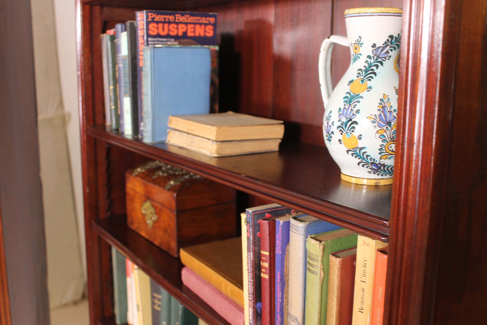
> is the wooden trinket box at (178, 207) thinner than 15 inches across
yes
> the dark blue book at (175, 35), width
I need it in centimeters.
~17.1 centimeters
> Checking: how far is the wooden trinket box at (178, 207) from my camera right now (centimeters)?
~127.2 centimeters
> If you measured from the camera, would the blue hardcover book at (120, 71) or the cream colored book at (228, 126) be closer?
the cream colored book
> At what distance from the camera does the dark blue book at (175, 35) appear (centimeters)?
~122.4 centimeters
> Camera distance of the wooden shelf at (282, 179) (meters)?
~0.948 meters
